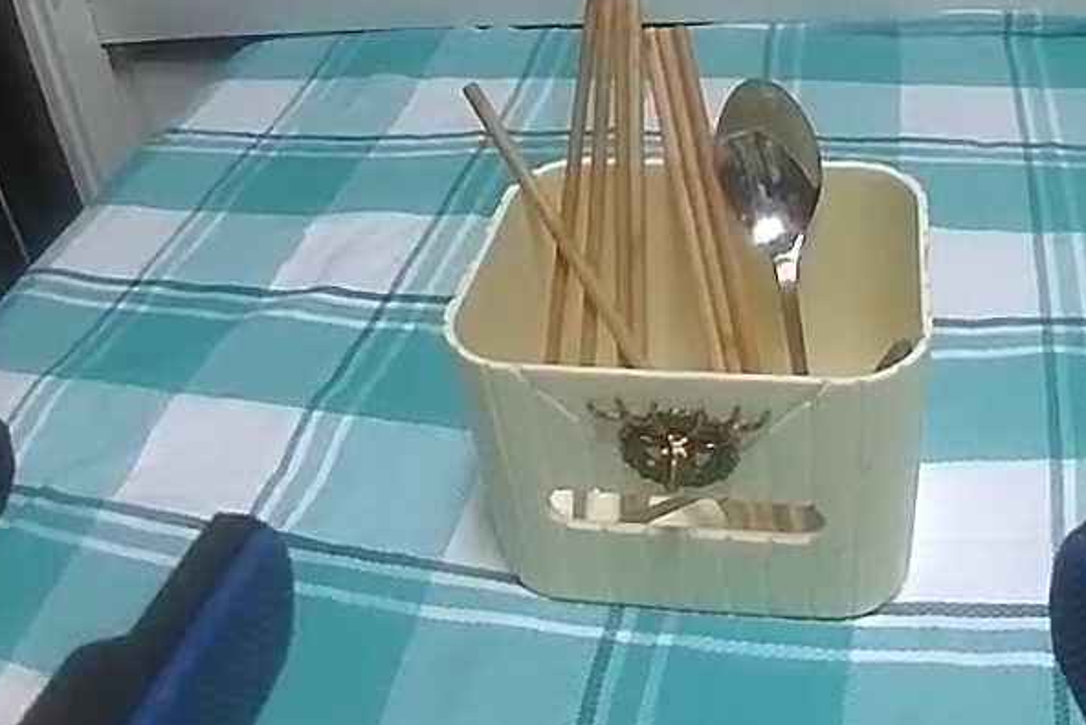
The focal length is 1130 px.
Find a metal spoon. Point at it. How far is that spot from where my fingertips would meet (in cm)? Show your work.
Where the fingertips would meet: pixel (674, 524), depth ≈ 12.9 cm
Metal spoon: pixel (771, 164), depth ≈ 42.7 cm
Ahead = object depth − fingertip depth = 42.7 − 12.9 = 29.8 cm
Right of the fingertips ≈ 3.9 cm
Down from the fingertips ≈ -5.5 cm
Straight-line distance = √(ahead² + right² + down²) = √(29.8² + 3.9² + (-5.5)²) = 30.6 cm
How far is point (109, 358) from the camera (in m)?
0.564
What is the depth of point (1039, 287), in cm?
55.0
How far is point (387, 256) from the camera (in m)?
0.625
